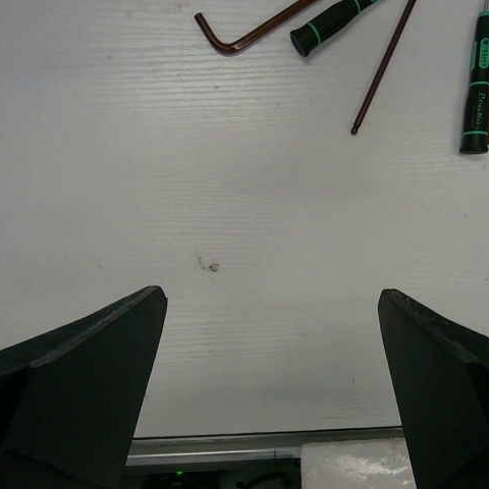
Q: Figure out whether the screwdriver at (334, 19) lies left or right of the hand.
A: Right, judging by the image.
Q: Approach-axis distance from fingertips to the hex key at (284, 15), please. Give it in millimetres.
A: 218 millimetres along the approach axis.
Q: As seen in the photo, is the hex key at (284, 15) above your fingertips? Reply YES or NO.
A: YES.
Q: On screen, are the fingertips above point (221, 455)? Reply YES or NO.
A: YES.
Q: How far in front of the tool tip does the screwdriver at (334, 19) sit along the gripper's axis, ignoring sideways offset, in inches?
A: I'd say 8.1 inches.
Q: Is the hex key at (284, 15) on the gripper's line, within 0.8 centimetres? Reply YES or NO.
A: NO
